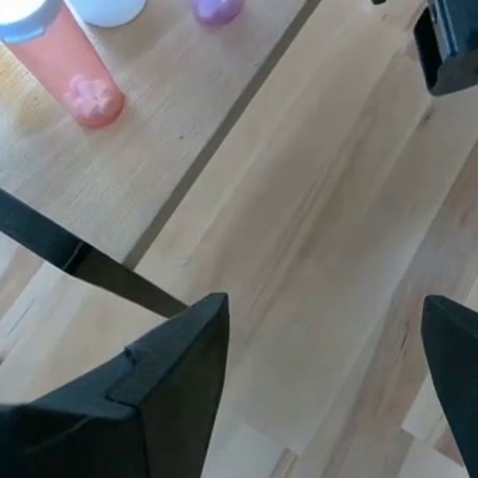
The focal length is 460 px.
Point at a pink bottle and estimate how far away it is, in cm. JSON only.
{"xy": [19, 10], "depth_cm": 12.9}
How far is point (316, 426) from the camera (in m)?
0.289
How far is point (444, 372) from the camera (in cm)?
9.4
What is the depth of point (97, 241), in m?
0.174
